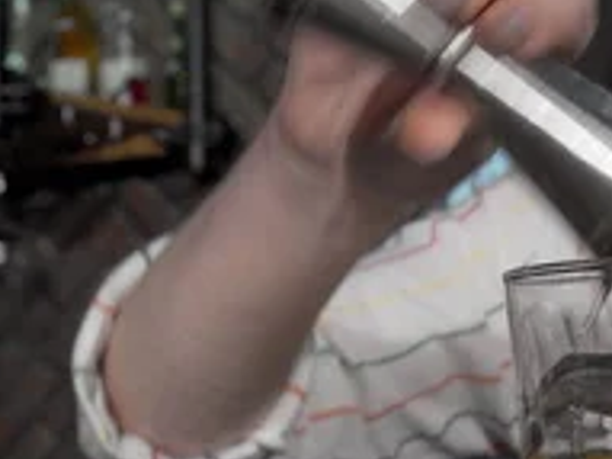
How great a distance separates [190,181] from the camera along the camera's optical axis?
307cm

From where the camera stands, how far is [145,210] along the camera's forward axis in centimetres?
314

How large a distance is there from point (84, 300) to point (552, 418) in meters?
2.67

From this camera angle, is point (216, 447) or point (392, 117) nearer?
point (392, 117)

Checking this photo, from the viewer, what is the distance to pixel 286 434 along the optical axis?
55.3 inches

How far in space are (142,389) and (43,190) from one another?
203 cm

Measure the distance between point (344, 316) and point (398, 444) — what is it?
14 cm

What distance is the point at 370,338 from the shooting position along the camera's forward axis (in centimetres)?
148

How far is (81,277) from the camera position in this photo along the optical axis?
322 cm

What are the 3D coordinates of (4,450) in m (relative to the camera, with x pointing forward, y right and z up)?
(3.32, -0.55, -0.40)

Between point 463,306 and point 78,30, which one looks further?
point 78,30

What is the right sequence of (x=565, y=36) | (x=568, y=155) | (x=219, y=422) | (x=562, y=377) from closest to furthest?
(x=562, y=377)
(x=568, y=155)
(x=565, y=36)
(x=219, y=422)

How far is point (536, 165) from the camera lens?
2.44ft

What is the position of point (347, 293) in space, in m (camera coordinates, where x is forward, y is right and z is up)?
(1.50, 0.04, -0.05)

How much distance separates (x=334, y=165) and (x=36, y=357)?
2293 mm

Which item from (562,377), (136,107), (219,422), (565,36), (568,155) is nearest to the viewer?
(562,377)

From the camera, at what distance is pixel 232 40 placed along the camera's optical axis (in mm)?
3077

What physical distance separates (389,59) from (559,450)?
0.23 meters

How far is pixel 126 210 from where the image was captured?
3.17 metres

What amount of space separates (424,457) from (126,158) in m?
1.62

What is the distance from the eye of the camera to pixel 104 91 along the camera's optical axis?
305 centimetres

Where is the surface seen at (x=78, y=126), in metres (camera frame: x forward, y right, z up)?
(2.85, -0.36, 0.16)

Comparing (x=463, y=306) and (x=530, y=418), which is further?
(x=463, y=306)
